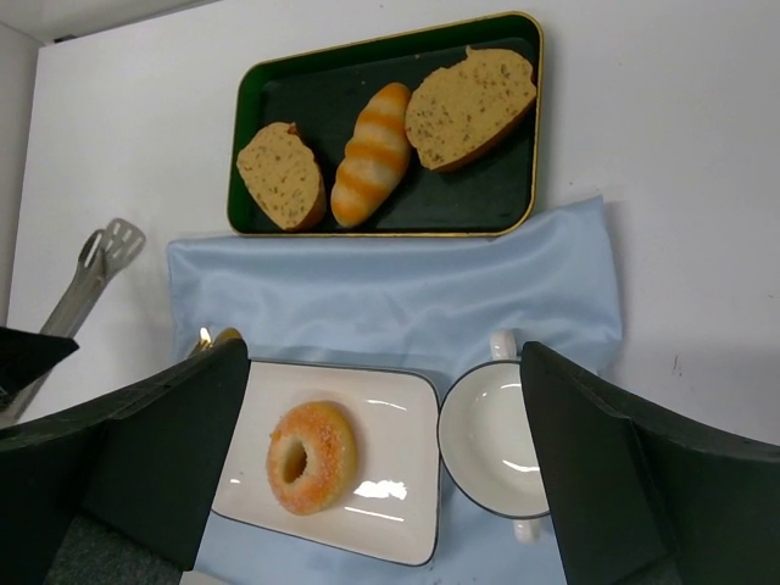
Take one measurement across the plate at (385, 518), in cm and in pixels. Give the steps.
Real size ≈ 15.8 cm
Opposite edges: (320, 541), (365, 369)
Size in pixels = √((365 − 320)² + (541 − 369)²) = 178 px
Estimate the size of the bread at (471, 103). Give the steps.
Real size ≈ 10.9 cm
Opposite edges: (413, 144), (529, 63)
Size in pixels = √((529 − 413)² + (144 − 63)²) = 141 px
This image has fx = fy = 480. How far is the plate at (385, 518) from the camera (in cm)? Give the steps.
Distance from the camera = focal length × real size ÷ size in pixels = 480 × 15.8 ÷ 178 = 42.6 cm
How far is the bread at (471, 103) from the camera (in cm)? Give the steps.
Distance from the camera = focal length × real size ÷ size in pixels = 480 × 10.9 ÷ 141 = 37.1 cm
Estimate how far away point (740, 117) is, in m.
0.324
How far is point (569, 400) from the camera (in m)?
0.105
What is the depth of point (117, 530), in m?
0.082
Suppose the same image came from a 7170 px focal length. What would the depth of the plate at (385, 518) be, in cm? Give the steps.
Distance from the camera = focal length × real size ÷ size in pixels = 7170 × 15.8 ÷ 178 = 636.4 cm
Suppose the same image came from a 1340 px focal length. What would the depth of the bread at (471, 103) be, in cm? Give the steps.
Distance from the camera = focal length × real size ÷ size in pixels = 1340 × 10.9 ÷ 141 = 103.6 cm
